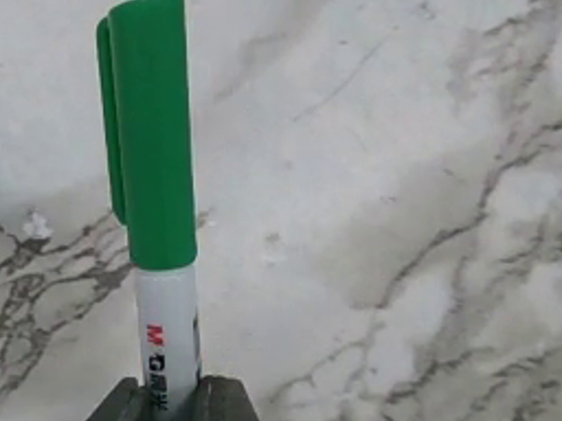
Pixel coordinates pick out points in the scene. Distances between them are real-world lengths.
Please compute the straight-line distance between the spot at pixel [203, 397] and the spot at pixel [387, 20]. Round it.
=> 5 inches
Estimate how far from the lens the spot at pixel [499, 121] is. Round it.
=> 9 inches
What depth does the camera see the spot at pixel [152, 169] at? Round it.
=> 5 inches
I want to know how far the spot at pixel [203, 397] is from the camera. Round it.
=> 5 inches
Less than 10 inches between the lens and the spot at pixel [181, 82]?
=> yes
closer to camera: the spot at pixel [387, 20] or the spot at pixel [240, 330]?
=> the spot at pixel [240, 330]
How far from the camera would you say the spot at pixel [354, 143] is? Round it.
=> 8 inches
